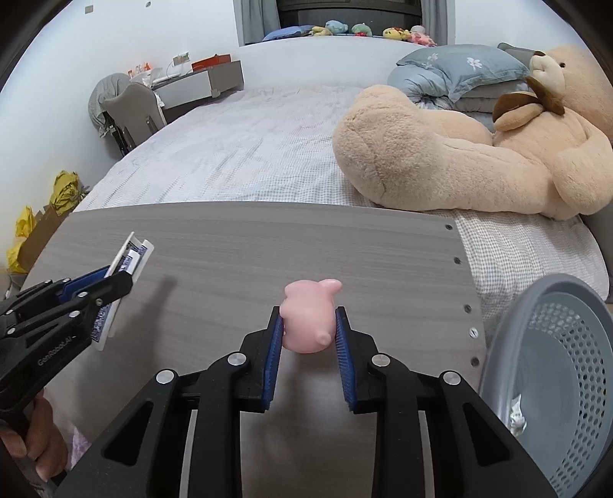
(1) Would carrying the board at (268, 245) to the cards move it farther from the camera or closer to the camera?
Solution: closer
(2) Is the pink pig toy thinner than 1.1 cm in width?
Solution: no
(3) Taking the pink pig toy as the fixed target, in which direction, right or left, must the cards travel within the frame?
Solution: right
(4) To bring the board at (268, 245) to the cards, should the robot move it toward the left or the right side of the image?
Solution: left
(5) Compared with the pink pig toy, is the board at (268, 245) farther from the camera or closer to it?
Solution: farther
